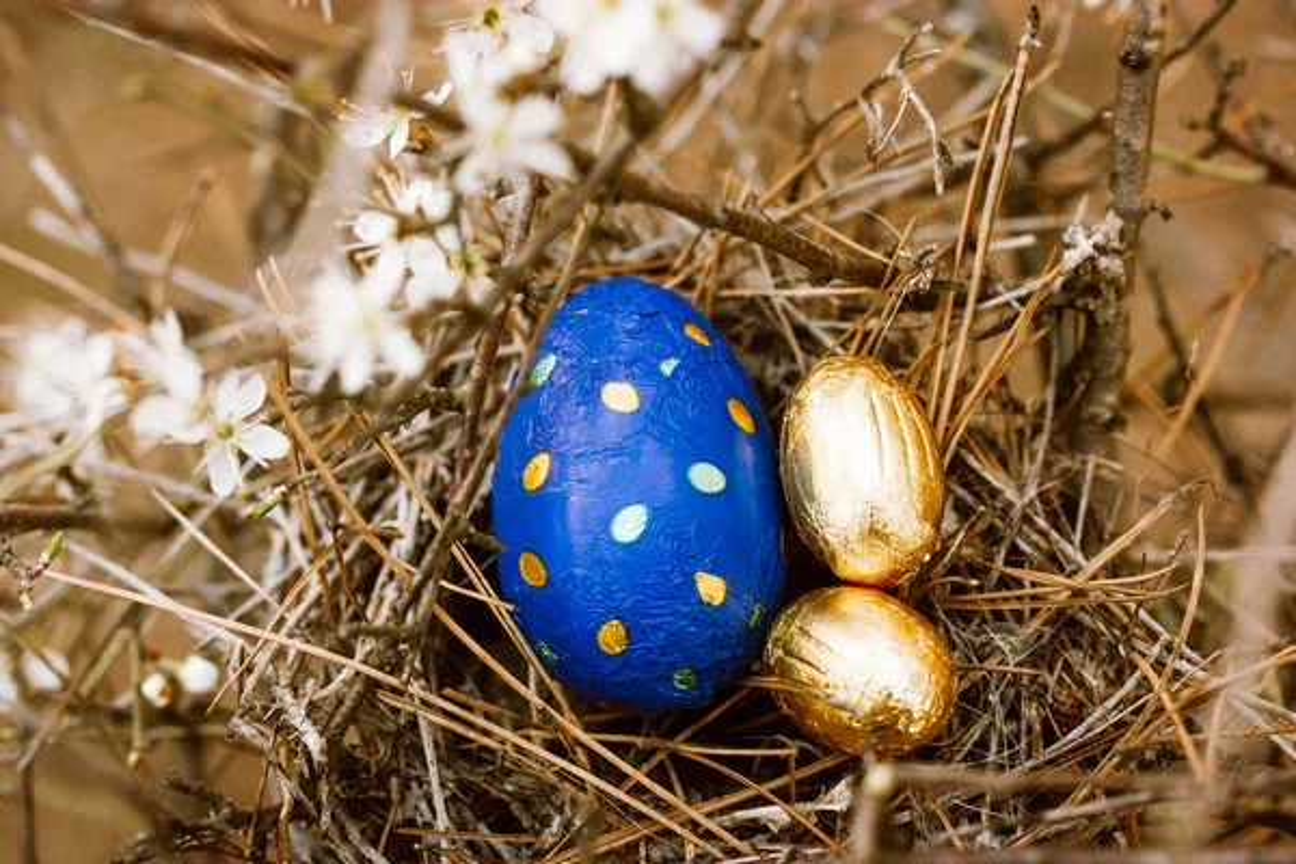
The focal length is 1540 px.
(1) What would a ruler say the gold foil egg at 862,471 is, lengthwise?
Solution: 3.6 centimeters.
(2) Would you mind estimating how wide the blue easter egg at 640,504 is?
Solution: 4.4 centimeters.
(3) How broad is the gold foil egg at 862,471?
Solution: 2.4 centimeters.
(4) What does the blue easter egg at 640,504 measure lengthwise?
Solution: 6.7 centimeters.
